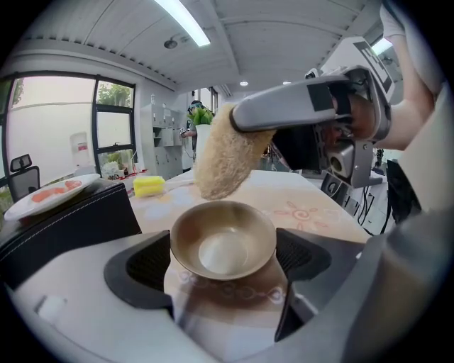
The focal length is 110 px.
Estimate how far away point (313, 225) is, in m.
0.159
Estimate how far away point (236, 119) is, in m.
0.093
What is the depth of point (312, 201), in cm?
23.8
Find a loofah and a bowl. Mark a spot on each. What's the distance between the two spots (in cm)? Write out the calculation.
Loofah: at (232, 153), depth ≈ 10.2 cm
Bowl: at (221, 239), depth ≈ 13.8 cm
Difference across the image ≈ 11.2 cm
Depth difference = 13.8 - 10.2 = 3.6 cm
Distance = √(difference across the image² + depth difference²) = √(11.2² + 3.6²) = 11.8 cm
